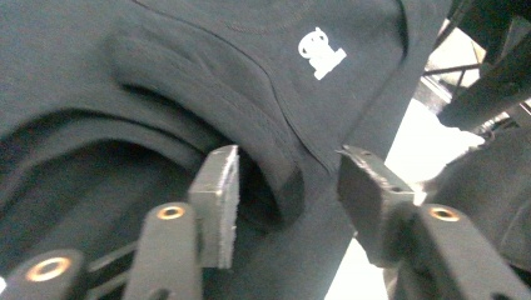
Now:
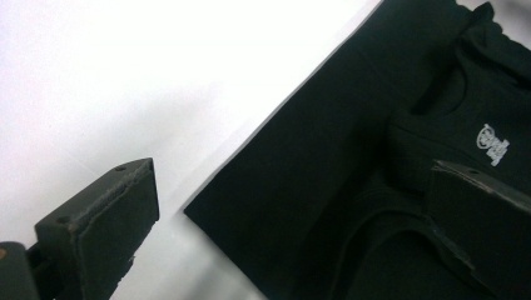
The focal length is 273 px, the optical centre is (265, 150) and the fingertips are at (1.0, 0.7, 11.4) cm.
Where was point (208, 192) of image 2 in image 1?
out of view
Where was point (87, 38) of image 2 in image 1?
out of view
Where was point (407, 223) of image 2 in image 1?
[117, 130]
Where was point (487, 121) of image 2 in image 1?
[320, 26]
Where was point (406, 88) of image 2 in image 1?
out of view
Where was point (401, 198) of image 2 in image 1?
[119, 98]
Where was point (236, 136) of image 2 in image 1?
out of view
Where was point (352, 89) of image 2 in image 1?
out of view
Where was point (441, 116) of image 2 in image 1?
[247, 10]
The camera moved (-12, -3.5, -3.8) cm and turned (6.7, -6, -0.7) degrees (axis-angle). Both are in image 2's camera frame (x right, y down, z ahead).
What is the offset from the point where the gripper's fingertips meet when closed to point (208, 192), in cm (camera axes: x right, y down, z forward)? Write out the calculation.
Match in image 1: out of view, so can't triangulate
Estimated depth ~ 15.4 cm
Right of the camera = (x - centre x) * depth / focal length = (208 - 265) * 15.4 / 273 = -3.2 cm
Down from the camera = (y - centre y) * depth / focal length = (192 - 150) * 15.4 / 273 = 2.4 cm
Offset = (right, down, depth) - fingertips = (-3.2, 2.4, 15.4) - (1.0, 0.7, 11.4) = (-4.2, 1.7, 4.0) cm
Would the fingertips close on that exact spot? no
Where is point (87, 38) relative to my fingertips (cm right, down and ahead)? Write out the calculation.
Match in image 1: out of view, so can't triangulate
Estimated depth ~ 18.3 cm
Right of the camera ~ -12.1 cm
Down from the camera ~ -7.6 cm
Offset = (right, down, depth) - fingertips = (-12.1, -7.6, 18.3) - (1.0, 0.7, 11.4) = (-13.1, -8.3, 6.9) cm
Would the fingertips close on that exact spot? no
